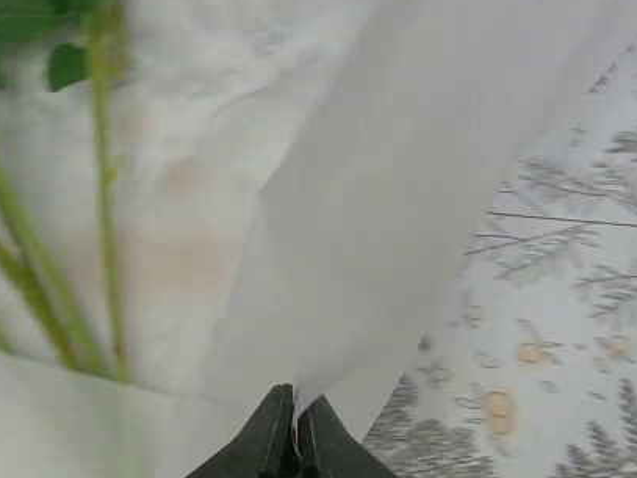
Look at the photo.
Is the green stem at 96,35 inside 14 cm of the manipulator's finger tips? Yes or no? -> no
